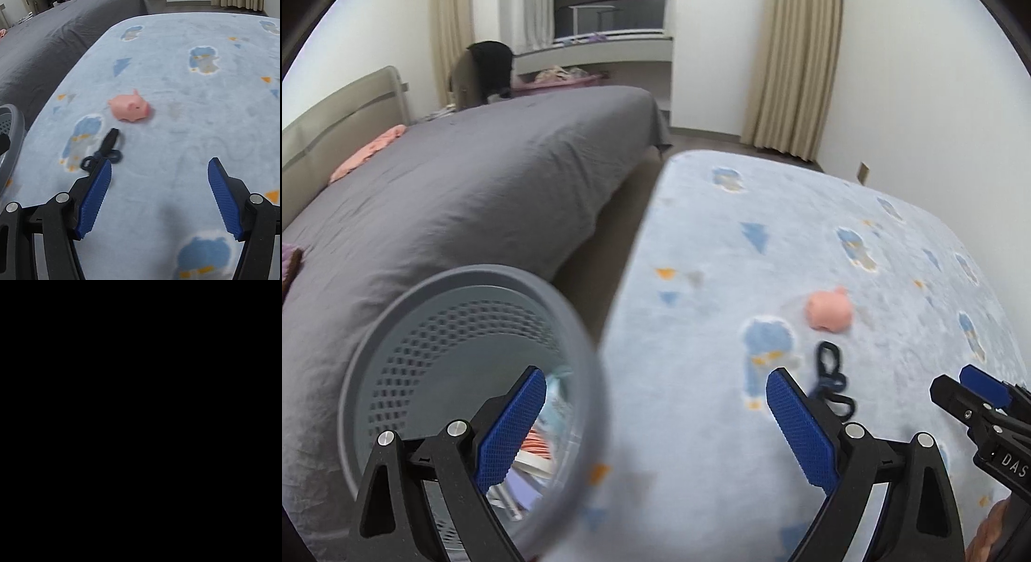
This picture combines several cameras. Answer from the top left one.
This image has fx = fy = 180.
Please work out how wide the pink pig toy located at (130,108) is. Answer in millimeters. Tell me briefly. That'd be about 47 mm.
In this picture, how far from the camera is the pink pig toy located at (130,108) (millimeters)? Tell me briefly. It's about 213 mm away.
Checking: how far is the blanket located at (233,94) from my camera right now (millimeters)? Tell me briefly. It's about 230 mm away.
